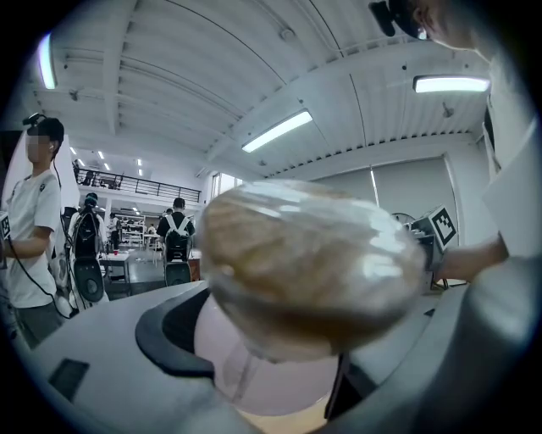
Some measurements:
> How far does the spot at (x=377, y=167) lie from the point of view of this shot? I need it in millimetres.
The spot at (x=377, y=167) sits 2249 millimetres from the camera.
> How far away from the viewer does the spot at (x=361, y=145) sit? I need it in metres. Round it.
In this image, the depth of the spot at (x=361, y=145) is roughly 2.17 metres.
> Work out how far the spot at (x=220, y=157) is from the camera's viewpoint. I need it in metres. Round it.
From where the picture was taken, the spot at (x=220, y=157) is about 2.75 metres away.
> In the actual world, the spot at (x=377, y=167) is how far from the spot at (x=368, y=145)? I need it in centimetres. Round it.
The spot at (x=377, y=167) and the spot at (x=368, y=145) sit about 52 centimetres from each other.
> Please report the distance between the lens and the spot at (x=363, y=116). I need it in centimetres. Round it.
The estimated depth of the spot at (x=363, y=116) from the camera is 145 centimetres.
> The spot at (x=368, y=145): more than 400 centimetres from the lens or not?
no
